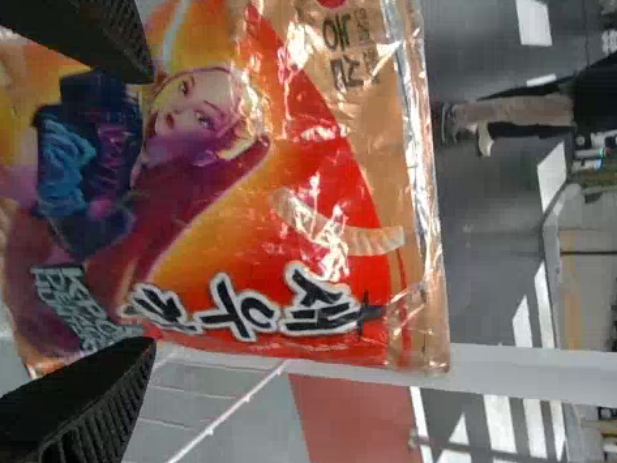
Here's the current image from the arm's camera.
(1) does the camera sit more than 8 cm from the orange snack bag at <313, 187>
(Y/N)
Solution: Y
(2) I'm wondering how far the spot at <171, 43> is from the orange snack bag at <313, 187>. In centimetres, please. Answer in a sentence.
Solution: The segment joining the orange snack bag at <313, 187> and the spot at <171, 43> has a length of 7.1 cm.
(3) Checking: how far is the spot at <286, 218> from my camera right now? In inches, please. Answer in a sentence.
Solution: The camera is separated from the spot at <286, 218> by 7.1 in.
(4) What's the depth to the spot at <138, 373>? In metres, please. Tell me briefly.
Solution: The depth of the spot at <138, 373> is 0.147 m.
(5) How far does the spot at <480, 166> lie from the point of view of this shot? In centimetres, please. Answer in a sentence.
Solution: From the lens, the spot at <480, 166> is about 365.2 cm away.
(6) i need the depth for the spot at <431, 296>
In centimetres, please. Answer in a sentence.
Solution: The distance from the camera to the spot at <431, 296> is 19.5 cm.
